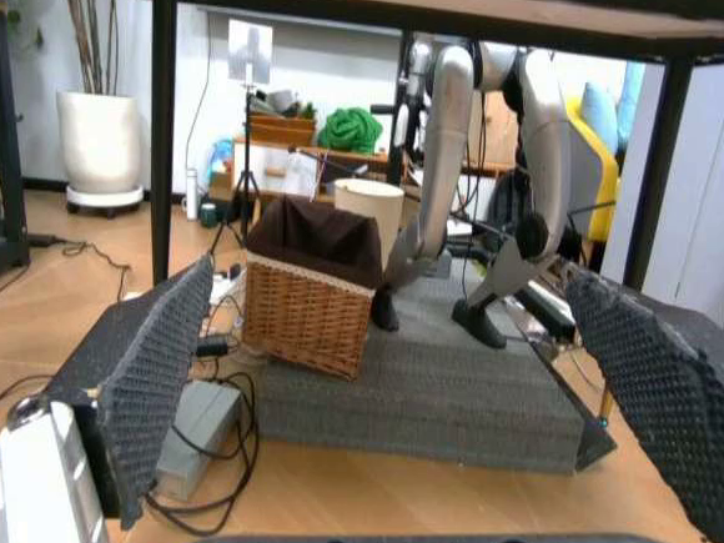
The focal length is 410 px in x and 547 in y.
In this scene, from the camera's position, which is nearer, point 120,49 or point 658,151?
point 658,151

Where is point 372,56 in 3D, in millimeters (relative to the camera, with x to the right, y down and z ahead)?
(67, -1003, 2490)

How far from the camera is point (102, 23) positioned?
226.0 centimetres

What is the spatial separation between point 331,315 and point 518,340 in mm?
666

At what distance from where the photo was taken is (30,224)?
197.4 cm

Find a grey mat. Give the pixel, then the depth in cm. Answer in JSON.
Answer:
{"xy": [428, 393], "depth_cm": 98.8}

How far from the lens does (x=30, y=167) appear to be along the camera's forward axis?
2441 millimetres

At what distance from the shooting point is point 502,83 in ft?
3.593

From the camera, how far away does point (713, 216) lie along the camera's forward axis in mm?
1454

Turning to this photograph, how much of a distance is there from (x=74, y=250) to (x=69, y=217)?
0.488m

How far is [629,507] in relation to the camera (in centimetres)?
94.5

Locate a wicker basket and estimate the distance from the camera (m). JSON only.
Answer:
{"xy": [310, 292], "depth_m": 0.943}

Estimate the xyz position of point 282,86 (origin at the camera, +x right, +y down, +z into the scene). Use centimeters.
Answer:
(-49.6, -87.0, 248.9)

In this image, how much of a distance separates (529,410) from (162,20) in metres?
1.057

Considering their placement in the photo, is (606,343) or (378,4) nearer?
(606,343)

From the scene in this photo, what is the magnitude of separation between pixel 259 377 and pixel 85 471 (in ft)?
3.716

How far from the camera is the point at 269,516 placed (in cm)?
79.3

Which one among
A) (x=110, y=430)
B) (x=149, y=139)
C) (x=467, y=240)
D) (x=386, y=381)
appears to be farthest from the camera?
(x=149, y=139)

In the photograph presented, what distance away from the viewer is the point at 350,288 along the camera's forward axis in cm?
94.5
